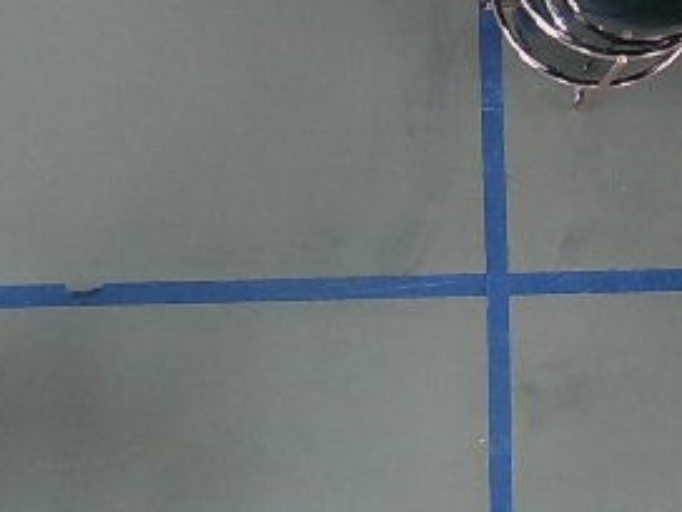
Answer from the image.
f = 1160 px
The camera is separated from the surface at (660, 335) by 0.503m.
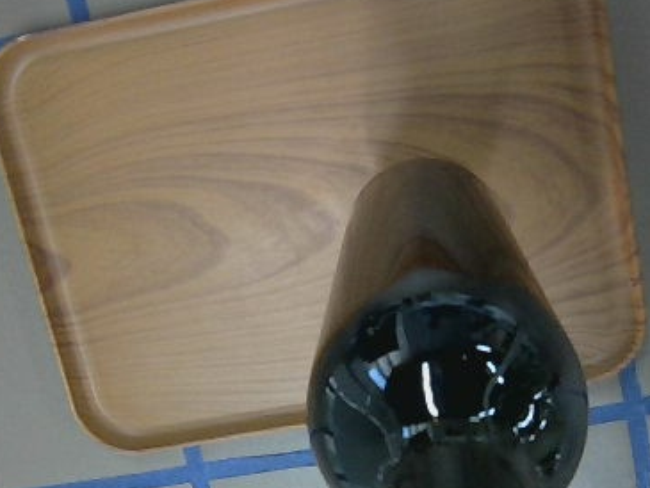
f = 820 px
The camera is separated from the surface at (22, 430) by 0.480m.
